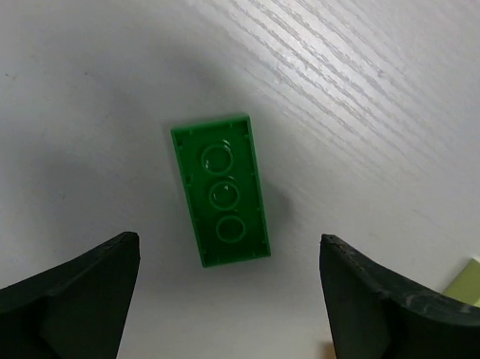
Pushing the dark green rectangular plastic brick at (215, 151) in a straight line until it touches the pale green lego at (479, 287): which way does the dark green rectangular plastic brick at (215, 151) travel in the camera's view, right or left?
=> right
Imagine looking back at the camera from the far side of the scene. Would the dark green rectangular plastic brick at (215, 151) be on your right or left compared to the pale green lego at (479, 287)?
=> right
